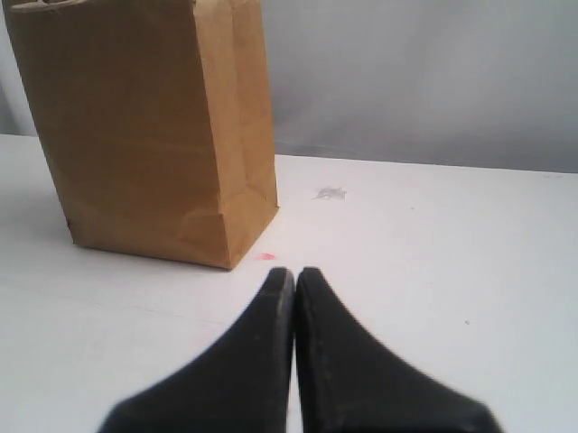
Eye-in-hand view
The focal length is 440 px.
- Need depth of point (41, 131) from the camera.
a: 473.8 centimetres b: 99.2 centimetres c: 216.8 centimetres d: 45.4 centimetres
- d
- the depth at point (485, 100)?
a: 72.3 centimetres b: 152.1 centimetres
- a
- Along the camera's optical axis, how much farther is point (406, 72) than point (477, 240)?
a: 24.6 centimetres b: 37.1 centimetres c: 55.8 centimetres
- a
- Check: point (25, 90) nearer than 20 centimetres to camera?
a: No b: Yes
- a
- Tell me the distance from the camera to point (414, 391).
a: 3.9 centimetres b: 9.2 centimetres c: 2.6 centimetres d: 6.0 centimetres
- d
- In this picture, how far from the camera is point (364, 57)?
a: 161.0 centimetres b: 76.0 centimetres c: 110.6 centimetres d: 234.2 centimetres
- b
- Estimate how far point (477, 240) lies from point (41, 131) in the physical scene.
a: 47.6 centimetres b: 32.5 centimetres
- a
